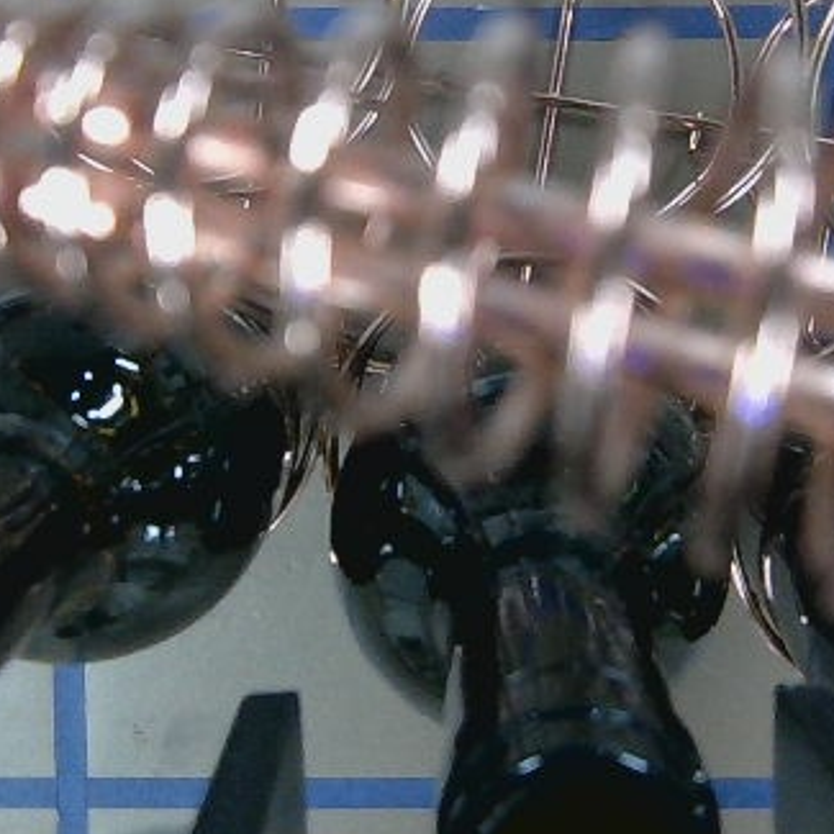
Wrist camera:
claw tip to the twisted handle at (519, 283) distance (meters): 0.127
